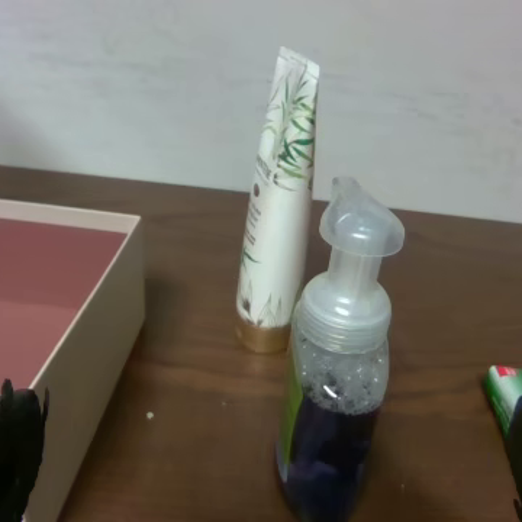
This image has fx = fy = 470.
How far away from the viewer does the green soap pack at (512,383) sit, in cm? 31.9
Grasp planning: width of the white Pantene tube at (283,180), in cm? 3.9
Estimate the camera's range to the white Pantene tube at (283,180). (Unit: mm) 292
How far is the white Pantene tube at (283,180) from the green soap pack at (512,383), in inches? 8.2
